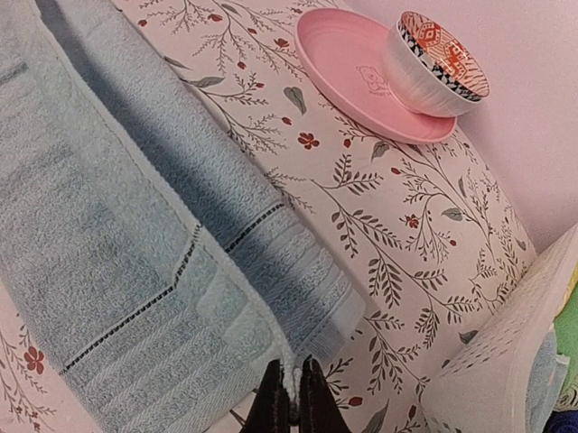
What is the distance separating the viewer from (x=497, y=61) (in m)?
0.283

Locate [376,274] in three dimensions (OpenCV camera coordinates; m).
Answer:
(0.060, 0.042, 0.208)

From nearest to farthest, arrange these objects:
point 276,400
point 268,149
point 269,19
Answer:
point 276,400 → point 268,149 → point 269,19

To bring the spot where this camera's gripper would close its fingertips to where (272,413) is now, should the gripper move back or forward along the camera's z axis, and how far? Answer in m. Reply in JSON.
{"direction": "back", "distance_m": 0.030}

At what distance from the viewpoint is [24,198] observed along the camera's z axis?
137 millimetres

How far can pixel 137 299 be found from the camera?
0.145 meters

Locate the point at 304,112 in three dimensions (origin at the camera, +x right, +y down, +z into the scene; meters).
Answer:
(0.012, -0.085, 0.247)

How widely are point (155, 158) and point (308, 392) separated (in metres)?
0.161

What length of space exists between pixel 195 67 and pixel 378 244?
20.3cm

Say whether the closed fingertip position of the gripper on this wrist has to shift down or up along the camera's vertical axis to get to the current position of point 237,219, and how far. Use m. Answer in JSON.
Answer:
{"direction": "up", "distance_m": 0.049}

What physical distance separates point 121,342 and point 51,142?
0.132m

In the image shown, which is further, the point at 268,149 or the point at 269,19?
the point at 269,19

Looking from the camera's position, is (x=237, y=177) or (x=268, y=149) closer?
(x=237, y=177)

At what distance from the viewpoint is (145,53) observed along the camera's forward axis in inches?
7.81

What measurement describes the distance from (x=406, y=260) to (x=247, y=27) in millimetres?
267

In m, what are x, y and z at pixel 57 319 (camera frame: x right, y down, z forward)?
(-0.123, 0.056, 0.123)

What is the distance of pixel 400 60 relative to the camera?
9.63 inches

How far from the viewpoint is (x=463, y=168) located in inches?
12.09

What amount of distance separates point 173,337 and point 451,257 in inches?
8.90

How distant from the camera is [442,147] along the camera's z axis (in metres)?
0.305

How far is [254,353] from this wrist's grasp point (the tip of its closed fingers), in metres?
0.066

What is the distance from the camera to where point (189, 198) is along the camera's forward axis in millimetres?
176

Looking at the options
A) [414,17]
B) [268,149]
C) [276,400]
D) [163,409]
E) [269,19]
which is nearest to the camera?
[276,400]

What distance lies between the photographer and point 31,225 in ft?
0.439

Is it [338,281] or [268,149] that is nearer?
[338,281]

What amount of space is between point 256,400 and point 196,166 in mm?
147

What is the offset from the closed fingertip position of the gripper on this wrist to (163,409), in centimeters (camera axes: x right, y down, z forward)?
(-6.7, 4.8, 3.4)
